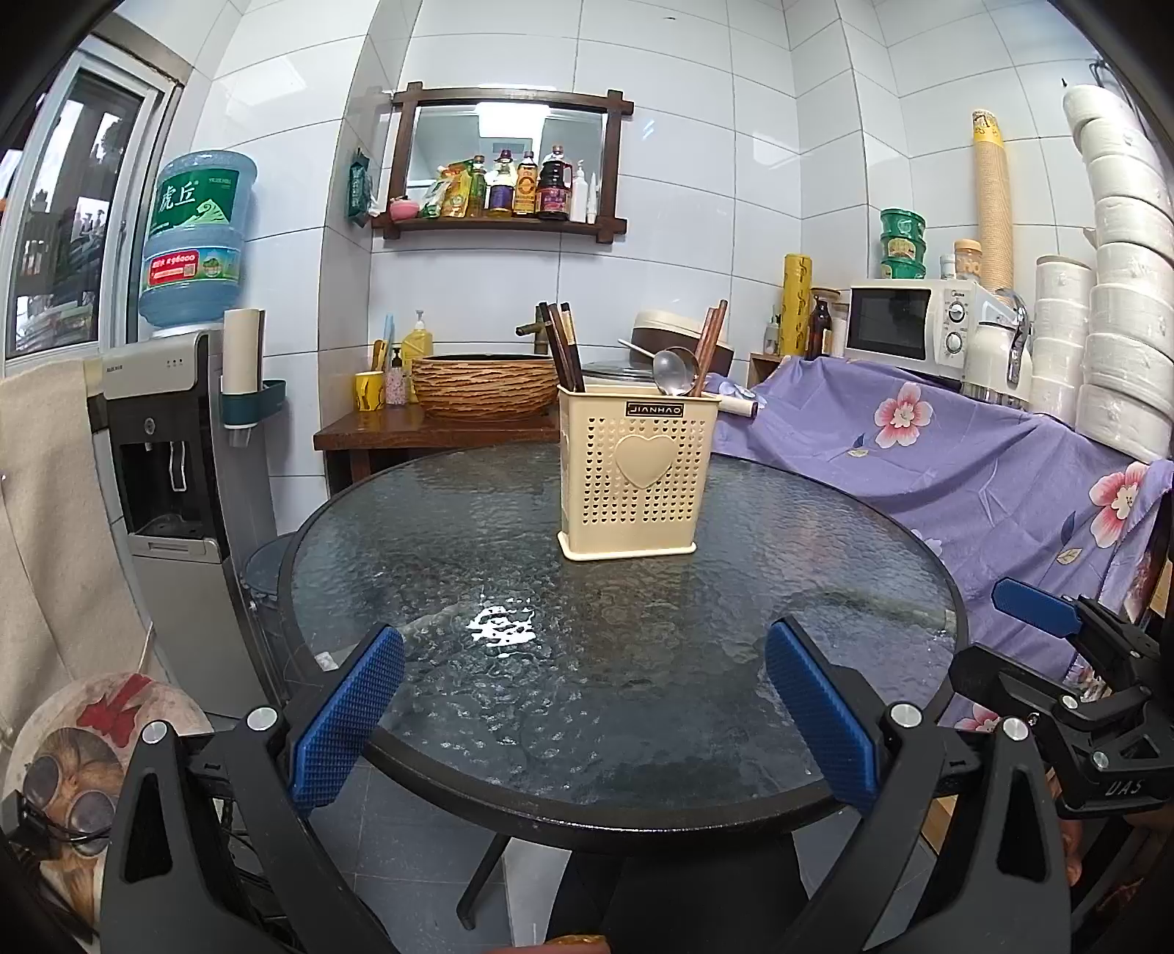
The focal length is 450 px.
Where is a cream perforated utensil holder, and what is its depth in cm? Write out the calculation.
Pixel: (634, 473)
Edges: (561, 472), (706, 473)
Size in pixels = √((706 − 561)² + (473 − 472)²) = 145 px
Physical size ≈ 13.8 cm
Distance from the camera = focal length × physical size / size in pixels = 450 × 13.8 / 145 = 42.8 cm
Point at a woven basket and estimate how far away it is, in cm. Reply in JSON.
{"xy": [483, 382], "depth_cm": 94.5}
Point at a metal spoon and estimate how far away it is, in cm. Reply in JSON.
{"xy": [672, 366], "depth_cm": 42.2}
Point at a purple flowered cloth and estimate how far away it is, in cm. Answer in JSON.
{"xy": [954, 456], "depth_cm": 65.3}
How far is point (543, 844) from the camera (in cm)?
17.2
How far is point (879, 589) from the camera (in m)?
0.38
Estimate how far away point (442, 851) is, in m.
0.65
